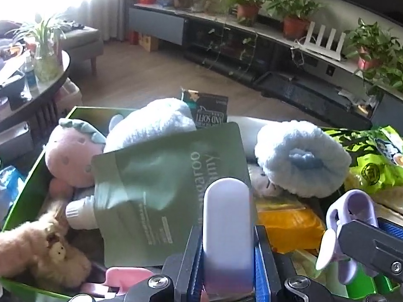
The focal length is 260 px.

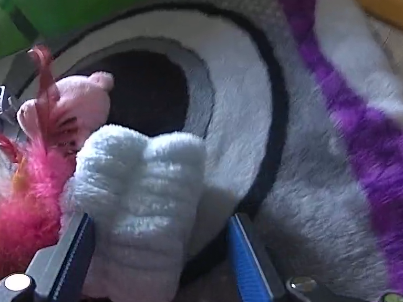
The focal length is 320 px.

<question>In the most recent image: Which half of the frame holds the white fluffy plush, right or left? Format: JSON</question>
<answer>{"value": "left"}</answer>
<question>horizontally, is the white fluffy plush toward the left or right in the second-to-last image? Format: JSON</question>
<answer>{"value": "right"}</answer>
